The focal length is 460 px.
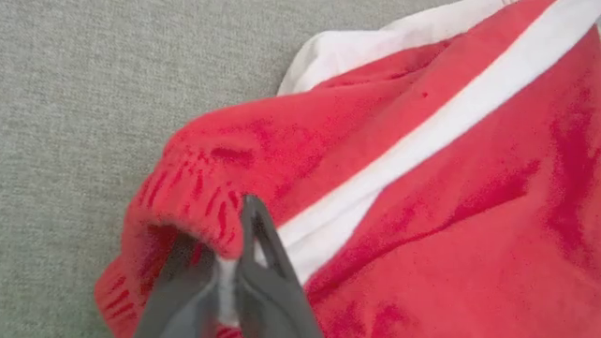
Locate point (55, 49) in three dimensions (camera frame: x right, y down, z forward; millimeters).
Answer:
(-81, -41, 141)

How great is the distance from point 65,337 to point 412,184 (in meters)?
0.126

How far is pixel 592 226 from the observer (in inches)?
8.23

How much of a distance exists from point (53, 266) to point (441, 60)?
0.155m

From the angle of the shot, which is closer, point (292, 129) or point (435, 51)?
point (292, 129)

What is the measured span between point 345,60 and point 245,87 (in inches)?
1.78

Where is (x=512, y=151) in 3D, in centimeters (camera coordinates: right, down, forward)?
(9.0, -0.8, 21.5)

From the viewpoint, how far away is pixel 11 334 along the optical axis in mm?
103

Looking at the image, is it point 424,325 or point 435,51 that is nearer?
point 424,325

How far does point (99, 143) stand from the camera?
0.135m

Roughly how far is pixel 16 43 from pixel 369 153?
0.119m

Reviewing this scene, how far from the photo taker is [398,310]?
14.8 cm

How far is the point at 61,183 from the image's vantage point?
12.4 cm

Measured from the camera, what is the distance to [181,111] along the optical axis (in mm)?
155

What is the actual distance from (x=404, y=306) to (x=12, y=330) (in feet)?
0.377

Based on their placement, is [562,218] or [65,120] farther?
[562,218]

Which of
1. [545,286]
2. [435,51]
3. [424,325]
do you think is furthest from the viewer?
[435,51]

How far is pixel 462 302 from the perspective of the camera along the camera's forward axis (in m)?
0.170

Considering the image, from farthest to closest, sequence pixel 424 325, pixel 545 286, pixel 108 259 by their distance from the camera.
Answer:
pixel 545 286 > pixel 424 325 > pixel 108 259

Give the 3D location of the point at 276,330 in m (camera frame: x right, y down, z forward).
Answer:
(-0.004, 0.025, 0.070)

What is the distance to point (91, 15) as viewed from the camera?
0.153 m

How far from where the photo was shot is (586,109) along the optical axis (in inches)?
9.35

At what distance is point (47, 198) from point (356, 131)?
101mm
